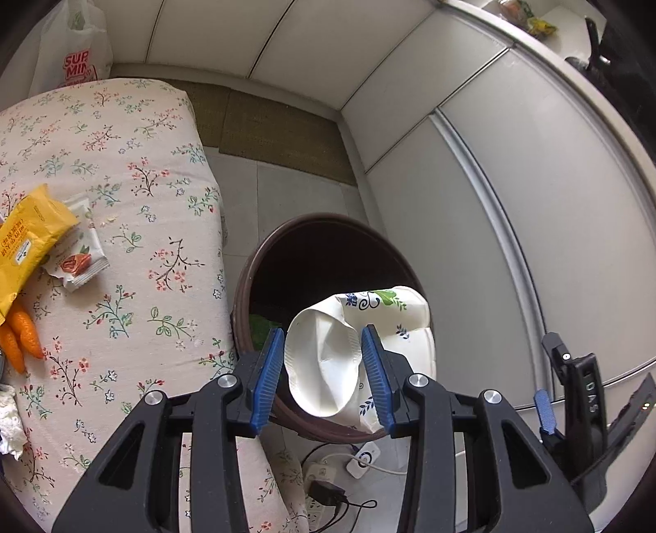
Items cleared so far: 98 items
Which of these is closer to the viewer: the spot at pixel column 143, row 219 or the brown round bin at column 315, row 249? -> spot at pixel column 143, row 219
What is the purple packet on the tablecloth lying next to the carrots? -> The packet is yellow, not purple
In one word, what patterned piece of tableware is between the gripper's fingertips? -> Plate
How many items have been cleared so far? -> So far, 98 items have been cleared.
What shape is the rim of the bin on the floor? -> Round
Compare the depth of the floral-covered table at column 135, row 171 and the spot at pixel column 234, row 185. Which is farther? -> spot at pixel column 234, row 185
